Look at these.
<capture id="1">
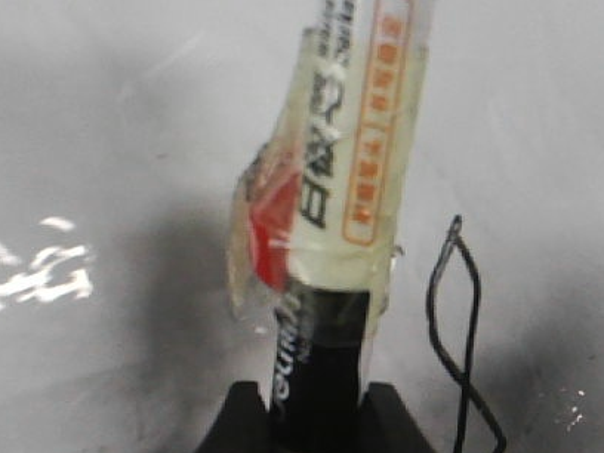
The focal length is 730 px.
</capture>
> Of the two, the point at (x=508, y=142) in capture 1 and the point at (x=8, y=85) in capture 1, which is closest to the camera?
point at (x=8, y=85) in capture 1
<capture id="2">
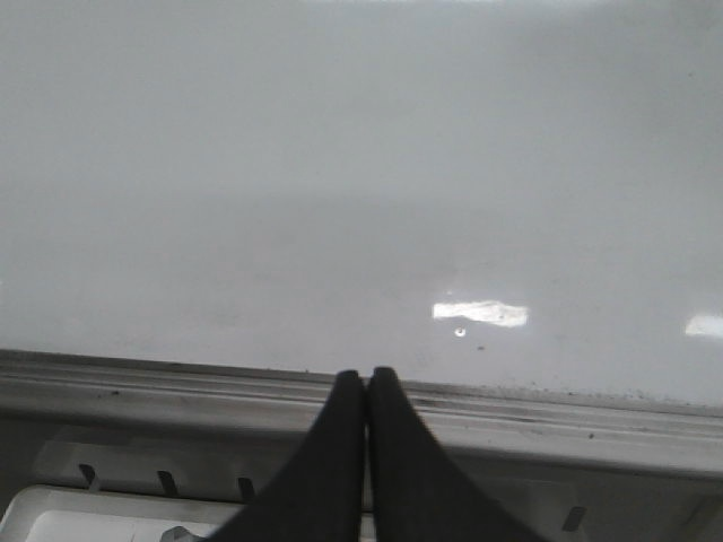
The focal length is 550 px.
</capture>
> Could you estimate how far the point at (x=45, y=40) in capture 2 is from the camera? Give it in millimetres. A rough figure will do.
195
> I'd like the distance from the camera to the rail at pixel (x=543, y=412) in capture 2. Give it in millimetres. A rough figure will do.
163
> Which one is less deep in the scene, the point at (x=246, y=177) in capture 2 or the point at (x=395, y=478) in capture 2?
point at (x=395, y=478) in capture 2
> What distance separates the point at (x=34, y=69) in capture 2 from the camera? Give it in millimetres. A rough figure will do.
195
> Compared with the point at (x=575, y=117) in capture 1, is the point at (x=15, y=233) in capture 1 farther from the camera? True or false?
false
